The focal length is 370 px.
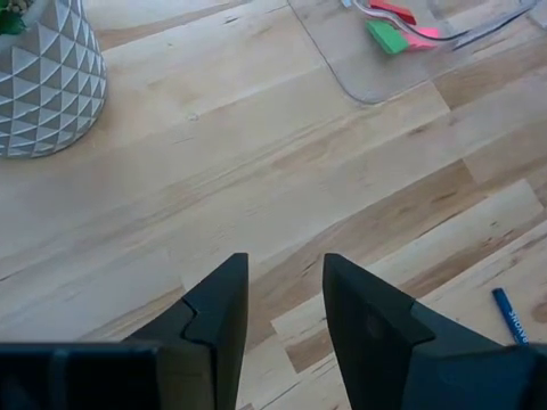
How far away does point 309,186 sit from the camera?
1.053ft

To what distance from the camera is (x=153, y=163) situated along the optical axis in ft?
0.99

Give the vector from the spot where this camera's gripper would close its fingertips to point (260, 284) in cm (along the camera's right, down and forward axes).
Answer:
(-1.6, 4.3, 18.4)

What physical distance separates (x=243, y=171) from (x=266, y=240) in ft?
0.20

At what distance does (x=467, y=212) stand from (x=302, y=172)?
0.16 metres

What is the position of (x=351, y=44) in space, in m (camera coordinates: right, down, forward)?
(0.076, -0.156, 0.364)

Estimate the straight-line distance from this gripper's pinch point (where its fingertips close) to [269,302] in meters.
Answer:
0.19

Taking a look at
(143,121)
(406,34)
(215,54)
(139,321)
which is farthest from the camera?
(406,34)

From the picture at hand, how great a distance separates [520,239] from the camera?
0.35m

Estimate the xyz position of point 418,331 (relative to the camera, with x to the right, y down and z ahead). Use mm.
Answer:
(25, 22, 64)

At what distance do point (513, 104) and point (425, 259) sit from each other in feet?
0.64

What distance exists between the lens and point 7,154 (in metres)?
0.26

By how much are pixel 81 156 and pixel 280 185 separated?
0.17 m

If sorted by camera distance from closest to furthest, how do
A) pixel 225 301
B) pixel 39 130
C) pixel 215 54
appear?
pixel 225 301 → pixel 39 130 → pixel 215 54

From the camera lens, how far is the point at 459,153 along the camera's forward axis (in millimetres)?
357

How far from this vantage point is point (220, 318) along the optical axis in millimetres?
66

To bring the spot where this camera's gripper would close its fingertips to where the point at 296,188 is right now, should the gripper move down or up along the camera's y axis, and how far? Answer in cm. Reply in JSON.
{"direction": "up", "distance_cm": 3.4}

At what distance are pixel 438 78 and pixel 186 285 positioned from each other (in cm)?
31.2

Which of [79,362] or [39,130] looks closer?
[79,362]

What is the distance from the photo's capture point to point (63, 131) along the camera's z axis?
26.3cm

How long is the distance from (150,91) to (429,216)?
0.881ft

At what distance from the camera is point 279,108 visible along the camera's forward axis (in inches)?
13.15

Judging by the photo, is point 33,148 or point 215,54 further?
point 215,54

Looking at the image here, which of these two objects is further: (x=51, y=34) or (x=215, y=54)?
(x=215, y=54)

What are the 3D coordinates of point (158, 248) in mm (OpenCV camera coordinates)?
(-90, 34, 286)

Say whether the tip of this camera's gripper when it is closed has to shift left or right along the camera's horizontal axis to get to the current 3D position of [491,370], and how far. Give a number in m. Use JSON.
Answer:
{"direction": "right", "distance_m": 0.020}

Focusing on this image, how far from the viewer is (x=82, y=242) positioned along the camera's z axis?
10.88 inches
